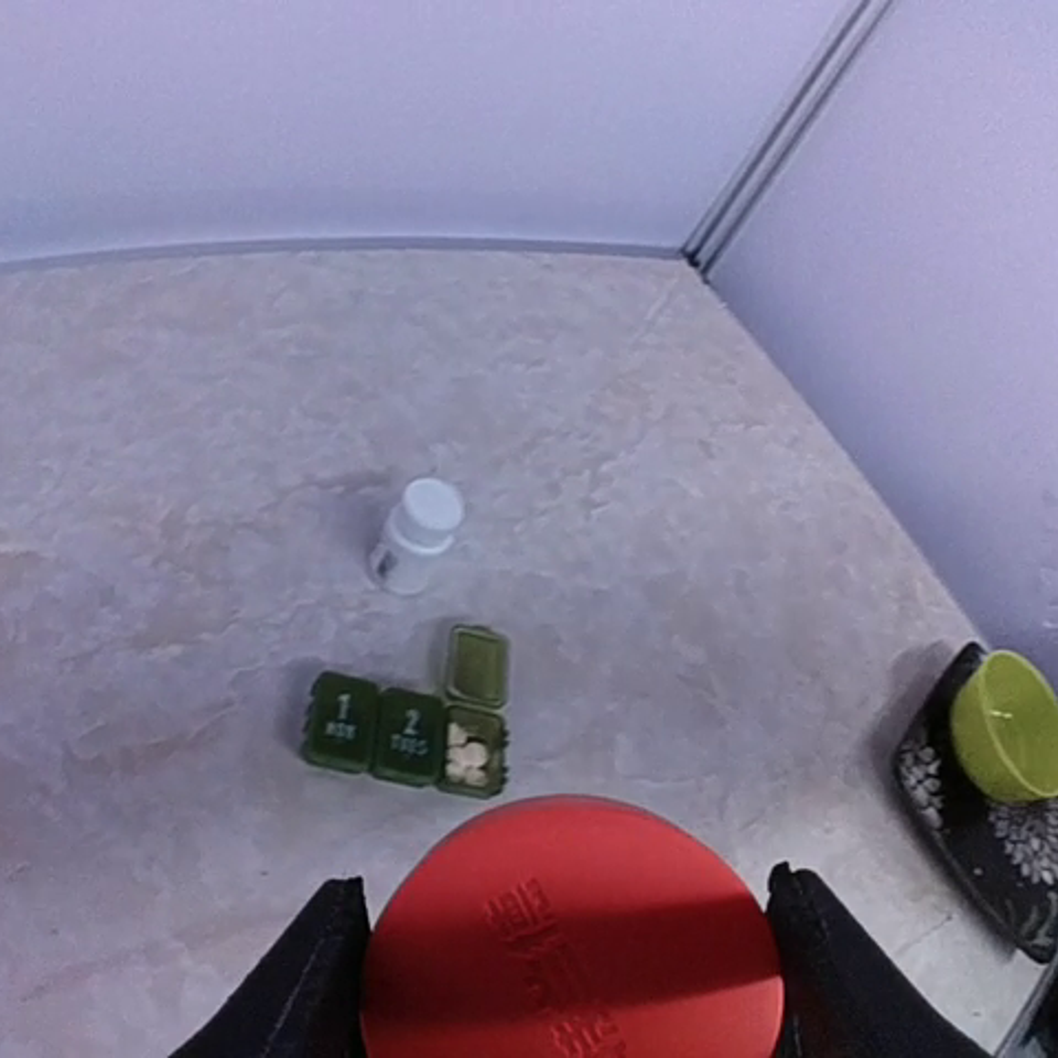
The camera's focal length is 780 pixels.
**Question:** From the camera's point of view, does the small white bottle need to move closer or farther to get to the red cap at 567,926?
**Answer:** Closer.

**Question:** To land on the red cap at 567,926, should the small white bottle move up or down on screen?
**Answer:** Down.

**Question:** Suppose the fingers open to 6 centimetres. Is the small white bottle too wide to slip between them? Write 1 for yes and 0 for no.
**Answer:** 0

